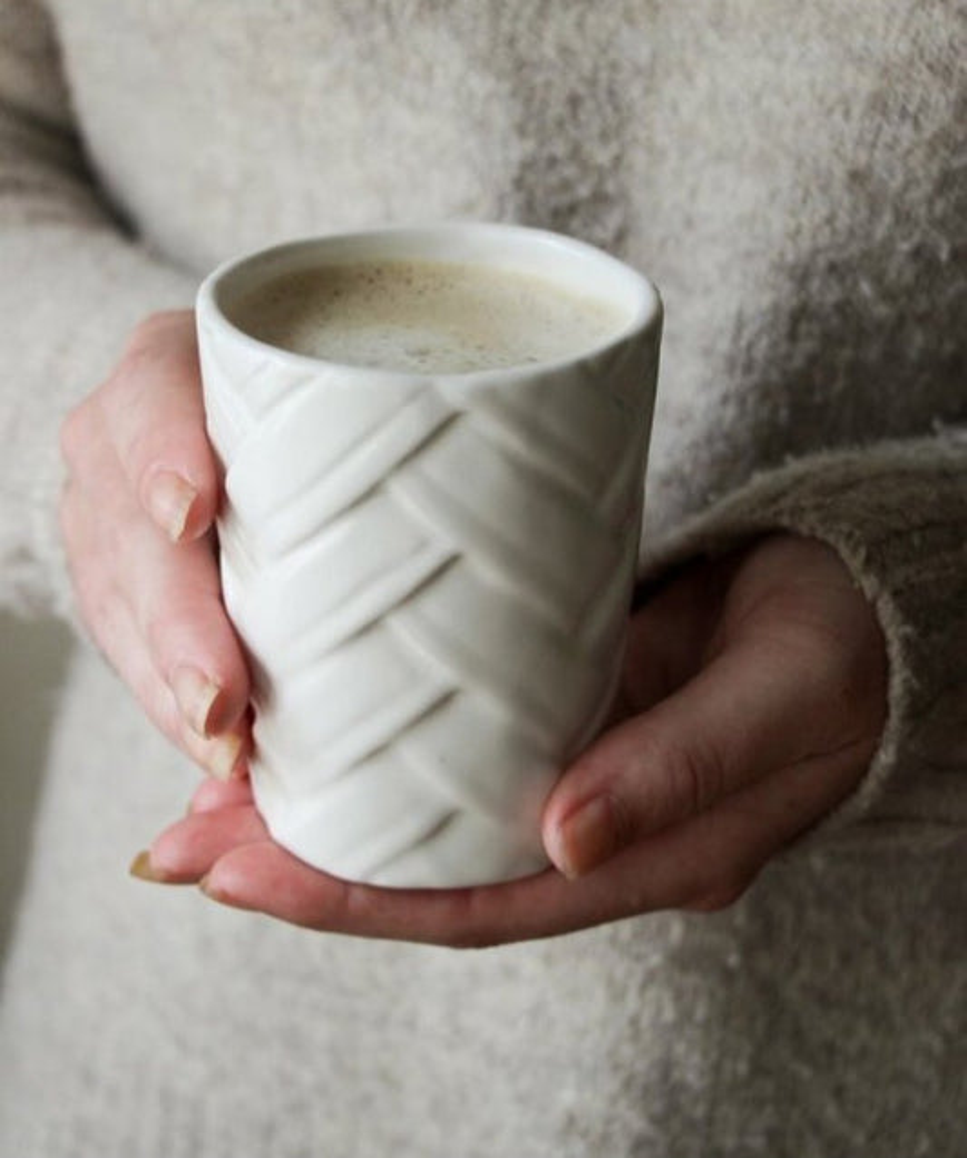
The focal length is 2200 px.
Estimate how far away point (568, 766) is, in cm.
40.7
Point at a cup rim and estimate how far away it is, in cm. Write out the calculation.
Position in the image: (432, 236)
Opposite edges: (200, 291), (654, 287)
Size in pixels = √((654 - 200)² + (291 - 287)²) = 454 px
Actual size ≈ 8.4 cm
Distance from the camera = focal length × actual size / size in pixels = 2200 × 8.4 / 454 = 40.7 cm
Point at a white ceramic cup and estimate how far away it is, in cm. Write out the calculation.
Position in the image: (427, 561)
Opposite edges: (405, 883), (454, 224)
Size in pixels = √((454 - 405)² + (883 - 224)²) = 661 px
Actual size ≈ 11.4 cm
Distance from the camera = focal length × actual size / size in pixels = 2200 × 11.4 / 661 = 37.9 cm
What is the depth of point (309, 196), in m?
0.54
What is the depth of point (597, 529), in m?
0.38
